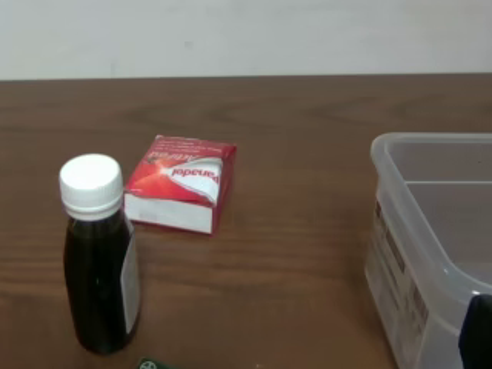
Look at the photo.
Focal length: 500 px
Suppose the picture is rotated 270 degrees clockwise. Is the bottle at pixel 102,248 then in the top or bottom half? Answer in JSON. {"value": "bottom"}
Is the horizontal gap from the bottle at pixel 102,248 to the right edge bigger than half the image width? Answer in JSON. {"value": "yes"}
